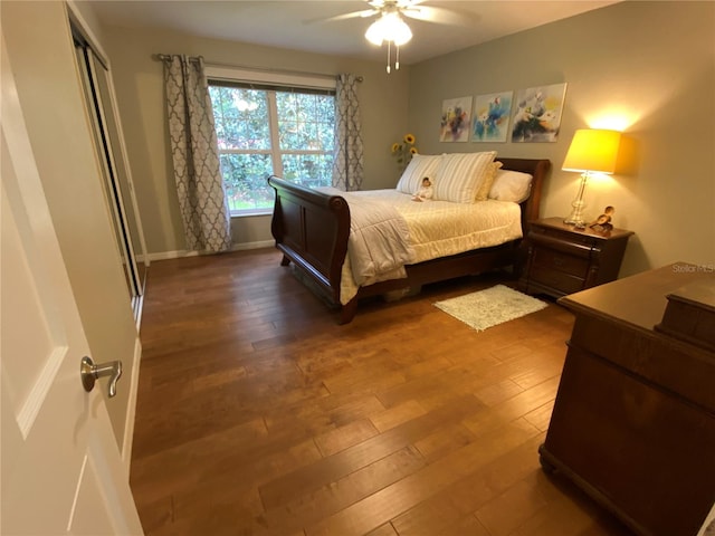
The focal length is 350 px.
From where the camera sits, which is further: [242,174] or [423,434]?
[242,174]

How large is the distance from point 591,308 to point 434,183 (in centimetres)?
260

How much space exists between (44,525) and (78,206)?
132 centimetres

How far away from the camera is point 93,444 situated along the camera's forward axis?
68 centimetres

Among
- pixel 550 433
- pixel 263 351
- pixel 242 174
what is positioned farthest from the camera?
pixel 242 174

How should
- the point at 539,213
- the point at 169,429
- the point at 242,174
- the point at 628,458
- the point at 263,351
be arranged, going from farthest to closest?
1. the point at 242,174
2. the point at 539,213
3. the point at 263,351
4. the point at 169,429
5. the point at 628,458

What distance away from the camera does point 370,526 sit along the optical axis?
1233 mm

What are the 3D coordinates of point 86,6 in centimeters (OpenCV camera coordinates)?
(-203, -196, 259)

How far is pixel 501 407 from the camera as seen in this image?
5.84 ft

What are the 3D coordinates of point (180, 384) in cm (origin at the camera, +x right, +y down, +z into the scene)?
(-99, 65, 194)

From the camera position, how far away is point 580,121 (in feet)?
9.68

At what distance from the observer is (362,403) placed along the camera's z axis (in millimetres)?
1807

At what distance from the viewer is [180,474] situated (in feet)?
4.66

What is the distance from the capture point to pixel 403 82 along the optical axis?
4.72 meters

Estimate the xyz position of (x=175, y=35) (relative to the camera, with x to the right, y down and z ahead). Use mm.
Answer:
(-1816, -2330, 3459)

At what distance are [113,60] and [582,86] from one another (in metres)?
4.26

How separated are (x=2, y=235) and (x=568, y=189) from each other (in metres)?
3.61

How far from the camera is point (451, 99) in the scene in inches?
162

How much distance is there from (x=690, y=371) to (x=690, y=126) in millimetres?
2310

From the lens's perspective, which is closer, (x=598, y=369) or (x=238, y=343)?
(x=598, y=369)

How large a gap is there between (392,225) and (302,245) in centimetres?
92

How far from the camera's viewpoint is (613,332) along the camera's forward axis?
3.64 feet

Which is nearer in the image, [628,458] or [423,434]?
[628,458]
